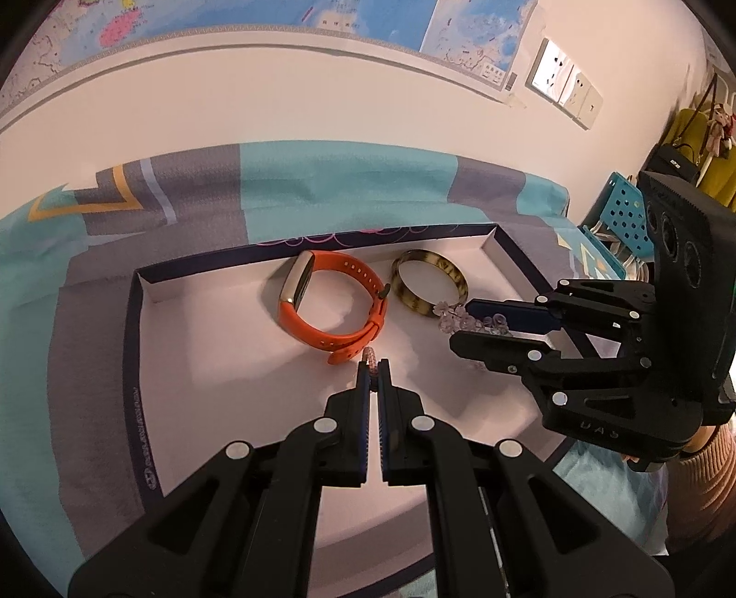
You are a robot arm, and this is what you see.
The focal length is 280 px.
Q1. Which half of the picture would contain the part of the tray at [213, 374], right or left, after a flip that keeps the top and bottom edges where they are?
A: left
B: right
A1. B: right

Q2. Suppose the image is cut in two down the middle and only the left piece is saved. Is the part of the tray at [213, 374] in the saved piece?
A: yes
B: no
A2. A: yes

